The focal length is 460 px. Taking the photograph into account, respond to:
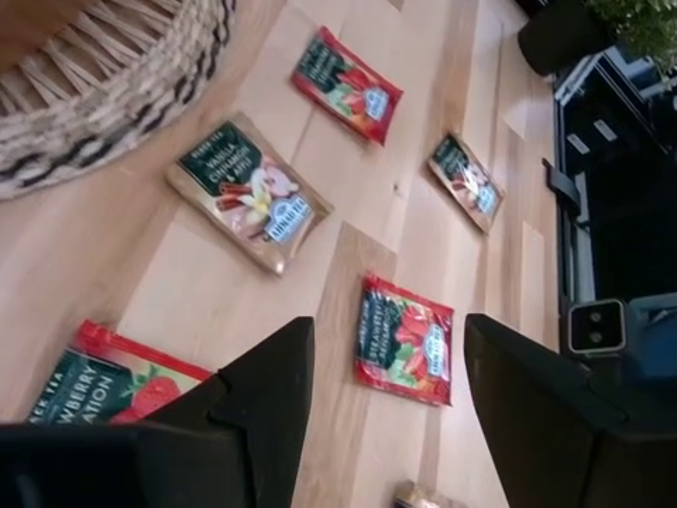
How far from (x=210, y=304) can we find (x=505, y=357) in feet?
0.528

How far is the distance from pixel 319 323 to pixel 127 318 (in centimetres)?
9.6

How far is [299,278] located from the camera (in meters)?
0.249

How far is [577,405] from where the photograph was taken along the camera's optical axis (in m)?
0.062

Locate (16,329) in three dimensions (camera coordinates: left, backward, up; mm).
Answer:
(118, -169, -28)

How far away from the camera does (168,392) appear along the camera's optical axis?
0.623ft

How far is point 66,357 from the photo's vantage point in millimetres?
174

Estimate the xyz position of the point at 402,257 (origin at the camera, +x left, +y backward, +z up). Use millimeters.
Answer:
(-43, -302, -2)

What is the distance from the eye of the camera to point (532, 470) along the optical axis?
74 mm

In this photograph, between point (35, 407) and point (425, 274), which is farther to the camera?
point (425, 274)

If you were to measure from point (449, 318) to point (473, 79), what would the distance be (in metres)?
0.254

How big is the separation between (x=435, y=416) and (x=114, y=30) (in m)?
0.273

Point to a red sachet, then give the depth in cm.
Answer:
(406, 339), 27.6 cm

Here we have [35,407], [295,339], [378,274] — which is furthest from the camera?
[378,274]

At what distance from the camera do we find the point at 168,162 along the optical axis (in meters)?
0.225

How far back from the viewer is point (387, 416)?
25.5cm

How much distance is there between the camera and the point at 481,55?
0.463 meters

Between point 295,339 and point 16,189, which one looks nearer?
point 295,339
